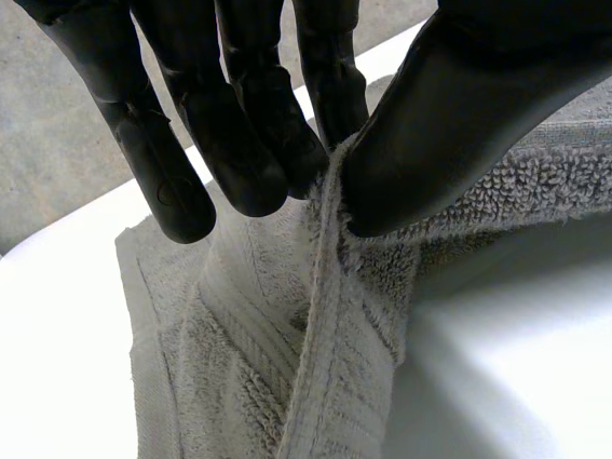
Looking through the camera, the surface at <87, 170> is about sixty-one centimetres away.
Looking through the camera, the surface at <114, 173> is about sixty-three centimetres away.
Looking through the camera, the surface at <8, 149> is about fifty-seven centimetres away.
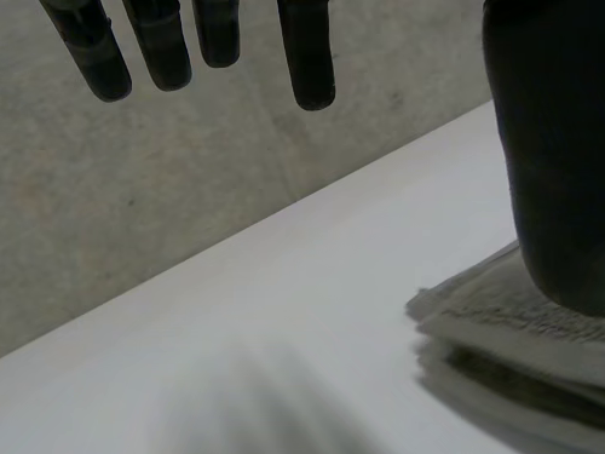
Looking through the camera, the surface at <324, 419> is about twenty-five centimetres away.
Looking through the camera, the surface at <51, 113> is about fifty-five centimetres away.
Looking through the camera, the surface at <351, 441> is about twenty-three centimetres away.
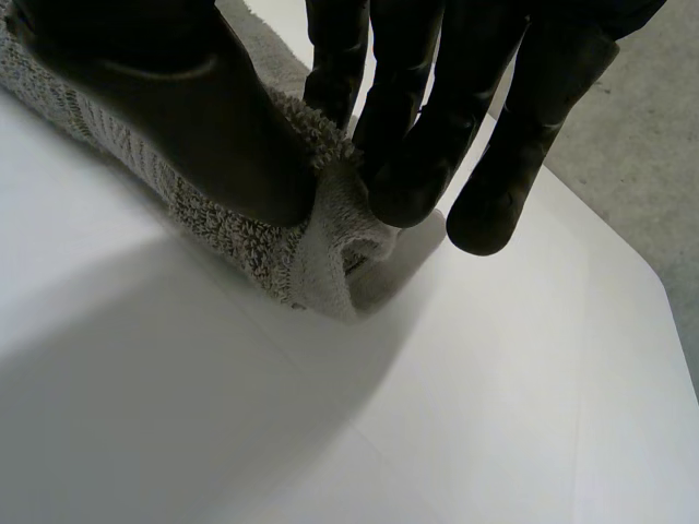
Looking through the camera, the surface at <102, 257> is about thirteen centimetres away.
Looking through the camera, the surface at <483, 379> is about twenty centimetres away.
Looking through the camera, the surface at <368, 474> is about fourteen centimetres away.
